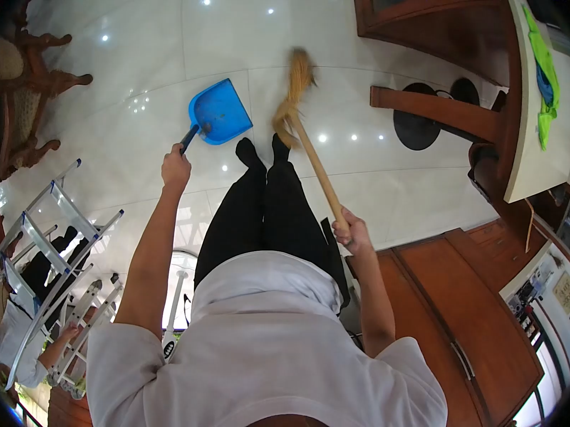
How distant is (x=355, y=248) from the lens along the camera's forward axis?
1.557 feet

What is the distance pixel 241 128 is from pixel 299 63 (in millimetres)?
414

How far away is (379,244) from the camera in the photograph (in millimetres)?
1525

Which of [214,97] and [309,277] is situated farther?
[214,97]

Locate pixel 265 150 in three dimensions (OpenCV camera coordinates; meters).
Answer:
(-0.098, -0.319, 1.077)

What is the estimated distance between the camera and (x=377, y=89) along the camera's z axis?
3.031ft

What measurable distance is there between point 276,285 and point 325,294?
4.07 inches

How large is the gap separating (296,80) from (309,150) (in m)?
0.386

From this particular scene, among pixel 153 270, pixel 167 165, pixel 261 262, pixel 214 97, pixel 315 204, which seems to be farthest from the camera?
pixel 214 97

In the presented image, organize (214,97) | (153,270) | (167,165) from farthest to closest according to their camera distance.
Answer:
(214,97) > (167,165) > (153,270)

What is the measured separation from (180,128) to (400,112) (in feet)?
3.837

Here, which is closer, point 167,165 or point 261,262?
point 261,262

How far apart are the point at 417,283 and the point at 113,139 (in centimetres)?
253.1

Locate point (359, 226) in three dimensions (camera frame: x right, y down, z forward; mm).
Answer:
(172, 29, 480)

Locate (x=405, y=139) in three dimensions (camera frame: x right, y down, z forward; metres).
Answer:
(0.679, -0.410, 1.040)

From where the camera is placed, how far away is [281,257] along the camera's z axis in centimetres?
38.1

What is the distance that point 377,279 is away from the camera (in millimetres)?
423

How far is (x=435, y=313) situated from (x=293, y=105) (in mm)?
1349

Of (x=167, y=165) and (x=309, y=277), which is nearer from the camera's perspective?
(x=309, y=277)

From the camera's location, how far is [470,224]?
5.205 ft

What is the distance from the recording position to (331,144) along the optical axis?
107.1 cm

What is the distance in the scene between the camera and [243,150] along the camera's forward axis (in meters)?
1.034

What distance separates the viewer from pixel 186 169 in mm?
447
